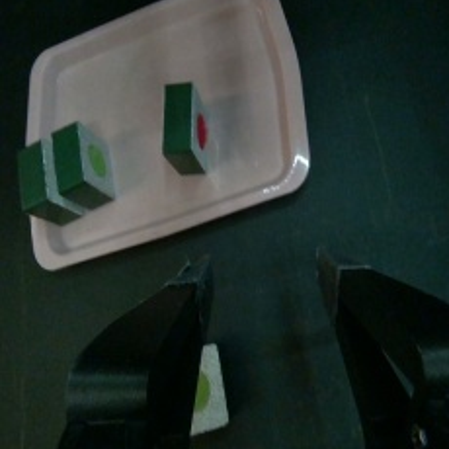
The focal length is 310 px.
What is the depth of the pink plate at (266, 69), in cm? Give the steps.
Actual span: about 22.5 cm
Opposite edges: (21, 164), (298, 71)
Apparent span = sqrt((298 - 21)^2 + (164 - 71)^2) = 292 px
Depth = focal length * actual span / apparent span = 310 * 22.5 / 292 = 23.9 cm
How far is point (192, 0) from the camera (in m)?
0.270
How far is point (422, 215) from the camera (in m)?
0.214
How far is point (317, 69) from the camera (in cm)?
24.8
